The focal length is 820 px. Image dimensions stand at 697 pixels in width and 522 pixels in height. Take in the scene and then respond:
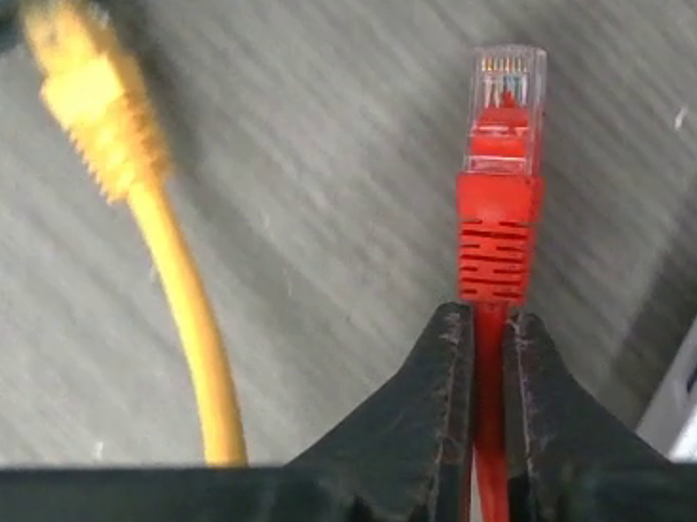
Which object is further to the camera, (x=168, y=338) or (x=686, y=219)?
(x=168, y=338)

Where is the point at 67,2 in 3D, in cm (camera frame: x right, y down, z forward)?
(-4.4, -4.1, 13.9)

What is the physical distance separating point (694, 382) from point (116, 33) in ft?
0.39

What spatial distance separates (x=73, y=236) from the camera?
16.7cm

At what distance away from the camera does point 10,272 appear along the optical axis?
171 millimetres

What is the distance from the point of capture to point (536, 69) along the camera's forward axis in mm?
131

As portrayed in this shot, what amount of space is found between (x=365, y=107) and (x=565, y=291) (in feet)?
0.16

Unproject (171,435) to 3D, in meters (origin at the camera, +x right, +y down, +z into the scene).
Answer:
(-0.033, 0.034, 0.172)

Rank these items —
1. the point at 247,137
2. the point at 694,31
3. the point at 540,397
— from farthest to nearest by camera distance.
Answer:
the point at 247,137, the point at 694,31, the point at 540,397

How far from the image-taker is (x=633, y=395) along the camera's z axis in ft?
0.49

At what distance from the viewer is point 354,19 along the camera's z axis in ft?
0.48

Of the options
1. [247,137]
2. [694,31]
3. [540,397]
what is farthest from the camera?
[247,137]

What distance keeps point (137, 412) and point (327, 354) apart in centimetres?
4.0

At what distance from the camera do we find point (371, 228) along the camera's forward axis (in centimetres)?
15.3

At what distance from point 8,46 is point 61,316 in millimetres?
51

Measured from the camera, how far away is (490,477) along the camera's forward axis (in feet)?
0.41

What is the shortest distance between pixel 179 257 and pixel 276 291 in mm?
23

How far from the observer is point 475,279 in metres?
0.13

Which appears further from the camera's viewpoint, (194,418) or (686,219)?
(194,418)

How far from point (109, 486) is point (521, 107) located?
10.7 centimetres

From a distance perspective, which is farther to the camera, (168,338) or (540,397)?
(168,338)

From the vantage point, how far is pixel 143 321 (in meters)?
0.17

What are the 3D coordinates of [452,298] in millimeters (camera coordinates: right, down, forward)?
(20, 7, 152)
